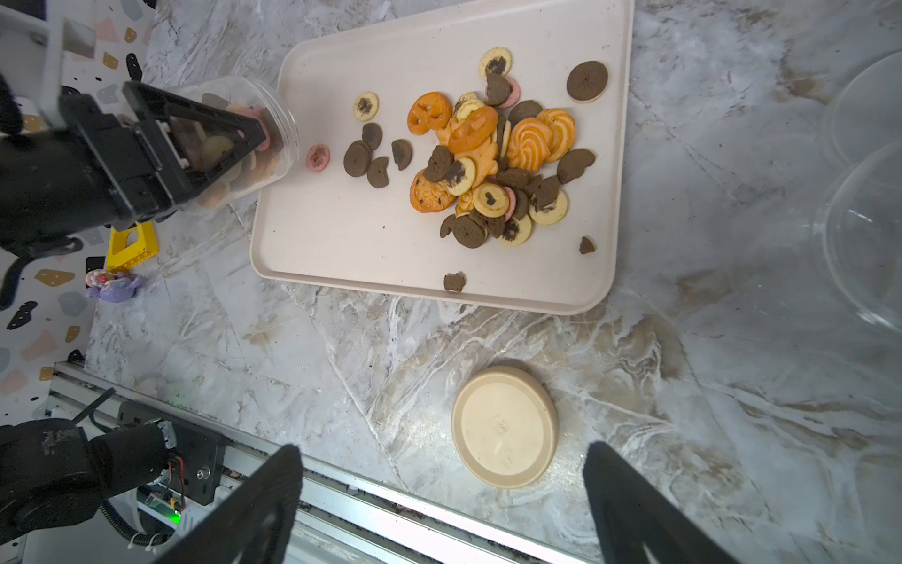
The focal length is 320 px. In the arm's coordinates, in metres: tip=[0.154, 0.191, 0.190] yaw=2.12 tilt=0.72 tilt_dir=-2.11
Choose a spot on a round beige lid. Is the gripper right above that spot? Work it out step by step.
Round beige lid: pixel (505, 416)
Going straight down, the gripper lands at: (524, 385)
Error right in the image ~ -0.015 m
Error up in the image ~ -0.023 m
Image right, in the arm's axes = (cos(yaw), sin(yaw)) = (cos(2.12), sin(2.12)) = (-0.522, 0.853)
Image up, in the arm's axes = (-sin(yaw), cos(yaw)) = (-0.853, -0.522)
Move = error right * image right + error up * image up = -0.015 * (-0.522, 0.853) + (-0.023) * (-0.853, -0.522) = (0.027, -0.001) m
Target = tip + move = (0.154, 0.191) + (0.027, -0.001) = (0.181, 0.190) m
Length of the move = sqrt(0.027**2 + (-0.001)**2) = 0.027 m
Lined up (within 0.02 m)? 0.027 >= 0.02, so no
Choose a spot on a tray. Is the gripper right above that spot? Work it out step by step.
Tray: pixel (339, 233)
Going straight down, the gripper lands at: (524, 385)
Error right in the image ~ -0.190 m
Error up in the image ~ 0.134 m
Image right, in the arm's axes = (cos(yaw), sin(yaw)) = (cos(2.12), sin(2.12)) = (-0.522, 0.853)
Image up, in the arm's axes = (-sin(yaw), cos(yaw)) = (-0.853, -0.522)
Move = error right * image right + error up * image up = -0.190 * (-0.522, 0.853) + 0.134 * (-0.853, -0.522) = (-0.015, -0.232) m
Target = tip + move = (0.154, 0.191) + (-0.015, -0.232) = (0.139, -0.041) m
Length of the move = sqrt((-0.015)**2 + (-0.232)**2) = 0.232 m
Lined up (within 0.02 m)? 0.232 >= 0.02, so no
